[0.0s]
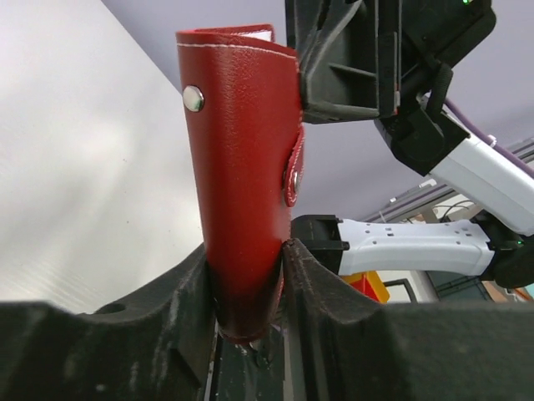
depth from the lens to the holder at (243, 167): 96 millimetres
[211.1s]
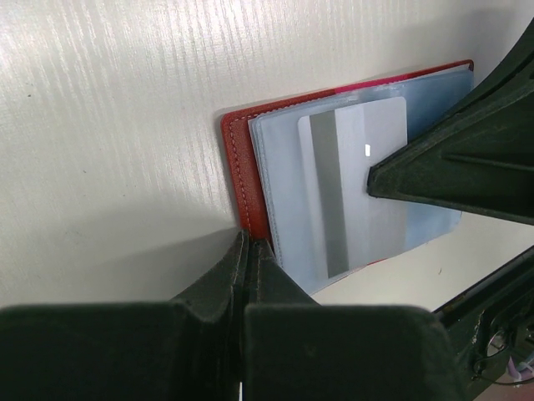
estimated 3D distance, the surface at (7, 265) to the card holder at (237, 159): 89 millimetres
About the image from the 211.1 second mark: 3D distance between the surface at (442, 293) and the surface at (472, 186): 132 millimetres
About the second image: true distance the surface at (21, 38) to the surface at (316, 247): 138 millimetres
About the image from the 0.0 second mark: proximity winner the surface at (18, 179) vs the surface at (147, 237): the surface at (18, 179)
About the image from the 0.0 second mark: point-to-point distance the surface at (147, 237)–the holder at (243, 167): 284 millimetres
